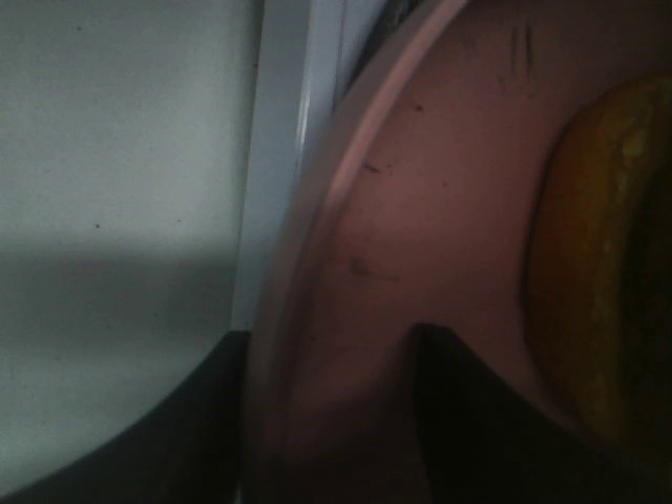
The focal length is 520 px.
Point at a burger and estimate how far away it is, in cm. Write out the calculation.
Position in the image: (604, 264)
Opposite edges: (597, 100), (597, 433)
Size in pixels = 433 − 100 = 333 px
Actual size ≈ 8.9 cm
Depth = focal length × actual size / size in pixels = 520 × 8.9 / 333 = 13.9 cm
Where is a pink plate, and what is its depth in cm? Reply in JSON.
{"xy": [420, 210], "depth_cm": 12.7}
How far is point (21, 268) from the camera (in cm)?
13.5
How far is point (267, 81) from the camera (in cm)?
13.4
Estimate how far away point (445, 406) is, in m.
0.098
